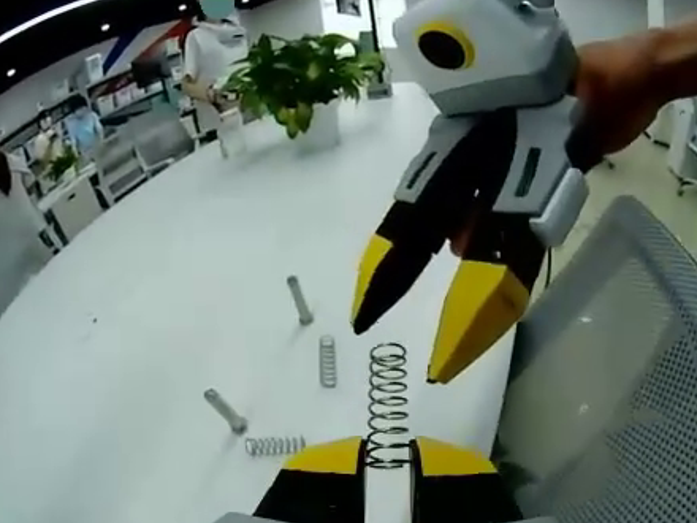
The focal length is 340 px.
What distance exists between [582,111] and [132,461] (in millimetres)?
443

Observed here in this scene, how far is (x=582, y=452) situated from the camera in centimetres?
16.0

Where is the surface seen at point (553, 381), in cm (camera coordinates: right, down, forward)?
(17.4, 10.2, 23.5)

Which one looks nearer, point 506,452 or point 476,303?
point 476,303

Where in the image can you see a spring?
(387, 406)

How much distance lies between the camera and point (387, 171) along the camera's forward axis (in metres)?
0.652

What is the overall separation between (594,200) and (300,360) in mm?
2448

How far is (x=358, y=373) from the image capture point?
11.61 inches

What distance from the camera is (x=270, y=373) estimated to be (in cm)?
31.3

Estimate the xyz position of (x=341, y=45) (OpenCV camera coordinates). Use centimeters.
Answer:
(-3.3, -49.2, 65.0)

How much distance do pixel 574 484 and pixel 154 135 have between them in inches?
100.64

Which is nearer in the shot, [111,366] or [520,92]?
[520,92]

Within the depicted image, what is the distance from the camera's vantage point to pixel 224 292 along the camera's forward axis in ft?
1.416

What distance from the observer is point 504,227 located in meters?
0.117

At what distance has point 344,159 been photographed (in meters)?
0.748

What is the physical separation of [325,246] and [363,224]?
0.070 m

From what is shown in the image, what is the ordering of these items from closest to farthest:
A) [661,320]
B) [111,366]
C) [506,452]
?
[661,320], [506,452], [111,366]

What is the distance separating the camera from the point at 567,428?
0.188 metres
